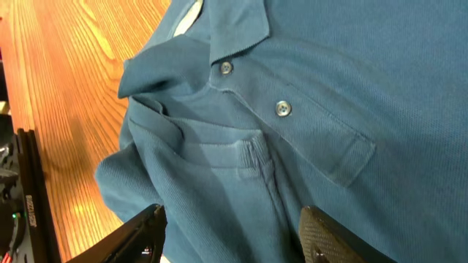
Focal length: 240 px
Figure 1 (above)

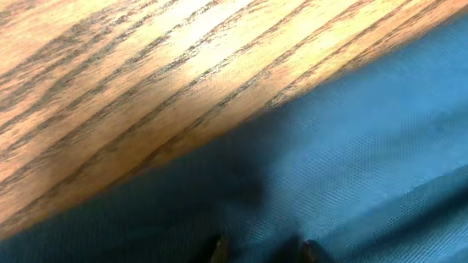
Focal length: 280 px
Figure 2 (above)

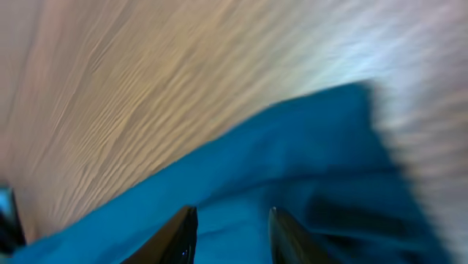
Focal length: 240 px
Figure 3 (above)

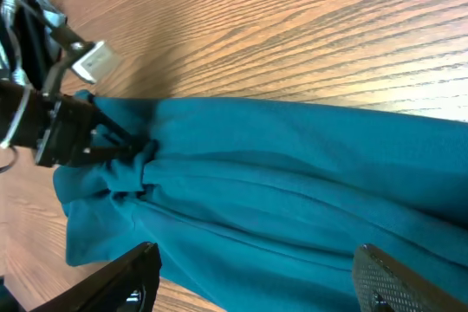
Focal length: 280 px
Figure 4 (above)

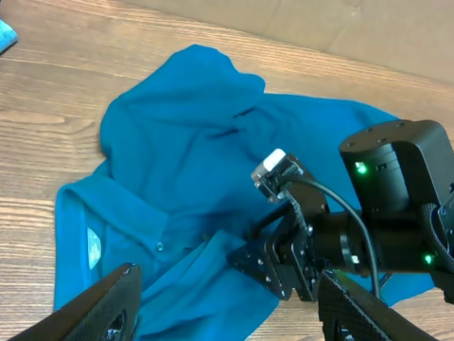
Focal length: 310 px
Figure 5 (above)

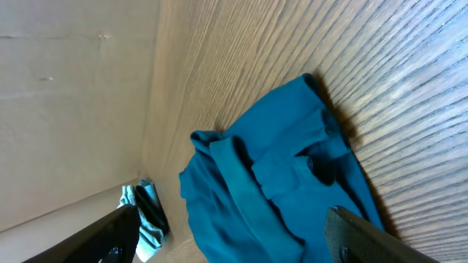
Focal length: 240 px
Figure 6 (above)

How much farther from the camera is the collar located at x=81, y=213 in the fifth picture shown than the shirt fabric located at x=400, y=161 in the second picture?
10.6 inches
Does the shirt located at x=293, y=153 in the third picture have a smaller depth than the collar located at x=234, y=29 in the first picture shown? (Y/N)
Y
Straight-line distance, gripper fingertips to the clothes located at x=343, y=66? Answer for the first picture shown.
5.2 inches
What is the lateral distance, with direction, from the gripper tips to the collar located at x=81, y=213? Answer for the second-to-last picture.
left 7.2 inches
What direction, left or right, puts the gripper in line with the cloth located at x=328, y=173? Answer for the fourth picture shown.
right
